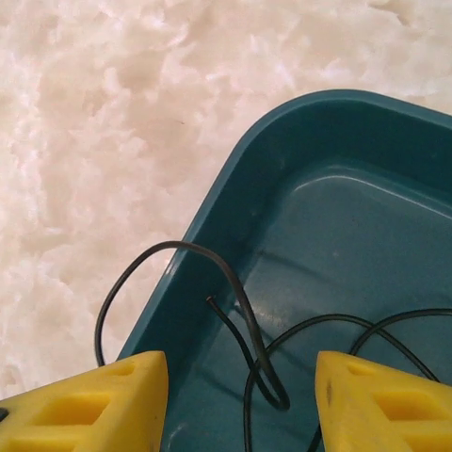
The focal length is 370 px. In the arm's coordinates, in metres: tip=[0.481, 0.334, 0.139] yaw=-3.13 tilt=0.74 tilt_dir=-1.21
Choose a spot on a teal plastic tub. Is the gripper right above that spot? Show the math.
Teal plastic tub: at (365, 204)
Spot straight below the gripper: (304, 341)
Gap right in the image ≈ 0.038 m
Gap up in the image ≈ 0.075 m
Image right, in the arm's axes = (cos(yaw), sin(yaw)) = (cos(-3.13), sin(-3.13)) = (-1.000, -0.012)
Image up, in the arm's axes = (-sin(yaw), cos(yaw)) = (0.012, -1.000)
Move = gap right · image right + gap up · image up = 0.038 · (-1.000, -0.012) + 0.075 · (0.012, -1.000) = (-0.037, -0.075) m
Target = tip + move = (0.481, 0.334) + (-0.037, -0.075) = (0.444, 0.259) m
Length of the move = √((-0.037)² + (-0.075)²) = 0.084 m
Lined up (within 0.02 m)? 0.084 ≥ 0.02, so no
